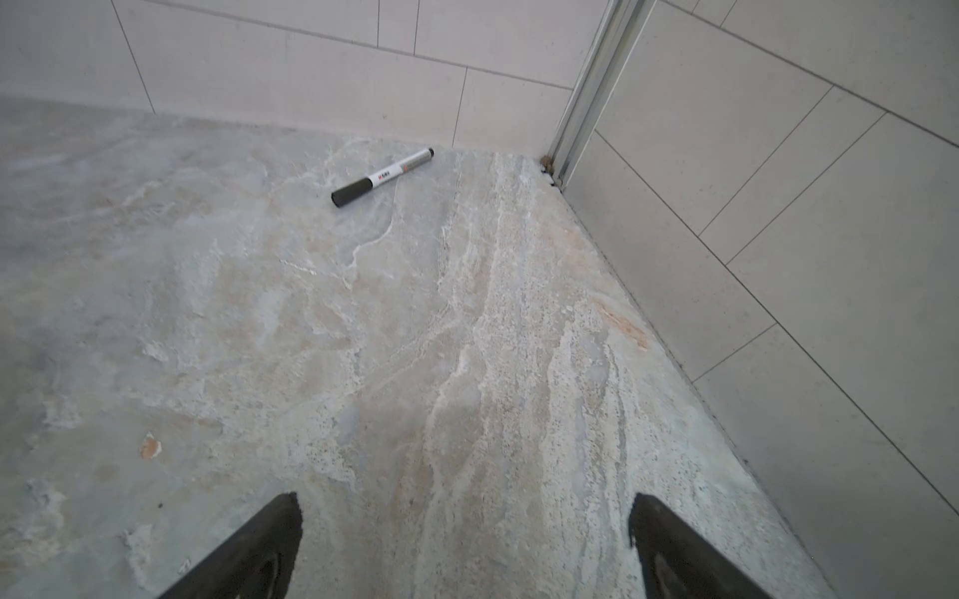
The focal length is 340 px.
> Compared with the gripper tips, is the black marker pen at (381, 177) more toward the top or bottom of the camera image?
The black marker pen at (381, 177) is nearer the top of the camera image than the gripper tips.
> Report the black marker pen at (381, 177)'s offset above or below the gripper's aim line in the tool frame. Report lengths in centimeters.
Shift 4.9cm up.
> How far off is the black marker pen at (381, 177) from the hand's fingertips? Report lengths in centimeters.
It's 32.2cm.
